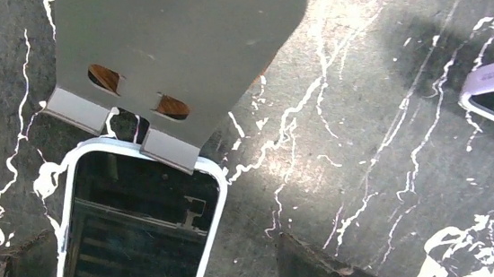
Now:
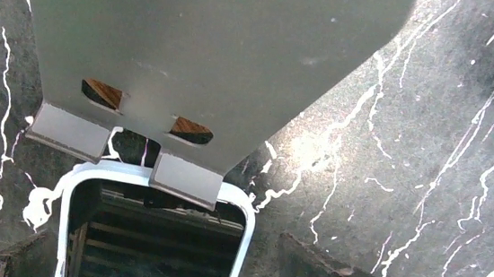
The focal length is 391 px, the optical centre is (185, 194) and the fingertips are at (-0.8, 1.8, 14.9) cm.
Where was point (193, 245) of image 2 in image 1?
[175, 212]
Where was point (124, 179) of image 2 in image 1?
[119, 151]
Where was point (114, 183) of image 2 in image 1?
[111, 155]
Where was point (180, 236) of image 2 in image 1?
[164, 205]
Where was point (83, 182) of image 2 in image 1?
[86, 154]
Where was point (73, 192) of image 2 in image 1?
[77, 163]
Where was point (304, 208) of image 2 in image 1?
[268, 181]
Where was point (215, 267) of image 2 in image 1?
[194, 234]
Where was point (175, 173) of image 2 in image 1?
[161, 144]
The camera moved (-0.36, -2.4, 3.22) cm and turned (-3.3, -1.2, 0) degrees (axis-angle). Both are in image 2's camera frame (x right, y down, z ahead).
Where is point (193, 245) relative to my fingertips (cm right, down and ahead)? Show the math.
In image 1: (175, 212)
Lens distortion: small
Without the rotation = (175, 212) rotated by (3.3, 1.2, 0) degrees = (183, 189)
Disparity in y = 189 − 245 = -56 px
Pixels from centre = 189 − 194 = -5 px
Depth = (focal length × move down − pixels from centre × move ahead) / disparity = (391 × (-2.4) − (-5) × 3.22) / (-56) = (-938.4 − (-16.1)) / (-56) = -922.3 / (-56) = 16.5 cm
Right of the camera = (x − centre x) × depth / focal length = (193 − 185) × 16.5 / 391 = 0.3 cm
Down from the camera = (y − centre y) × depth / focal length = (245 − 194) × 16.5 / 391 = 2.2 cm
From the fingertips = (right, down, depth) − fingertips = (0.3, 2.2, 16.5) − (-0.8, 1.8, 14.9) = (1.1, 0.4, 1.6) cm
Between the fingers? maybe
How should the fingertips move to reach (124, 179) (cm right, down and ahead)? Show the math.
In image 1: (119, 151)
Lens distortion: small
Without the rotation = (119, 151) rotated by (3.3, 1.2, 0) degrees = (127, 128)
Disparity in y = 128 − 179 = -51 px
Pixels from centre = 128 − 194 = -66 px
Depth = (focal length × move down − pixels from centre × move ahead) / disparity = (391 × (-2.4) − (-66) × 3.22) / (-51) = (-938.4 − (-212.52)) / (-51) = -725.88 / (-51) = 14.2 cm
Right of the camera = (x − centre x) × depth / focal length = (124 − 185) × 14.2 / 391 = -2.2 cm
Down from the camera = (y − centre y) × depth / focal length = (179 − 194) × 14.2 / 391 = -0.5 cm
From the fingertips = (right, down, depth) − fingertips = (-2.2, -0.5, 14.2) − (-0.8, 1.8, 14.9) = (-1.4, -2.3, -0.7) cm
Between the fingers? no
